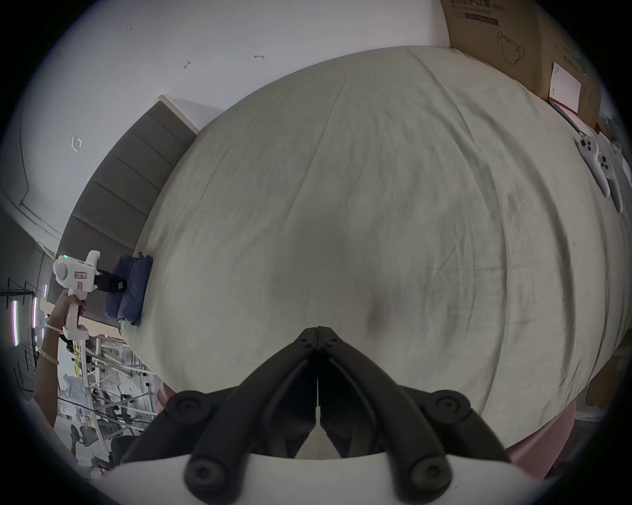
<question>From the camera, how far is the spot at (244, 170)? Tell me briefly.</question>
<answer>About 30.6 cm from the camera.</answer>
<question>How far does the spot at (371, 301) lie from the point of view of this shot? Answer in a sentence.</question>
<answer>The depth is 14.3 cm.</answer>
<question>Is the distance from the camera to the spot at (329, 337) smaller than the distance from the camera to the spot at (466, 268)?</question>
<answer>Yes</answer>
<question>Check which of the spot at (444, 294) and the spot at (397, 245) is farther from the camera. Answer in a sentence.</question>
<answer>The spot at (397, 245) is further.</answer>
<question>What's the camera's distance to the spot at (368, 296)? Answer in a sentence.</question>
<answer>The camera is 14.6 cm from the spot at (368, 296).</answer>
